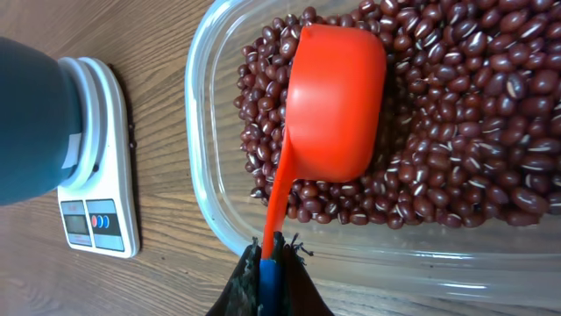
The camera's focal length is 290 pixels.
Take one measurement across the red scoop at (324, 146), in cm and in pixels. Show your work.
Real size: about 3.1 cm
Opposite edges: (283, 139), (371, 154)
Size in pixels = sqrt((371 - 283)^2 + (154 - 139)^2) = 89 px
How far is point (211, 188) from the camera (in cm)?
12.9
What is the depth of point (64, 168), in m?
0.268
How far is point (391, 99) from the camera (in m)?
0.110
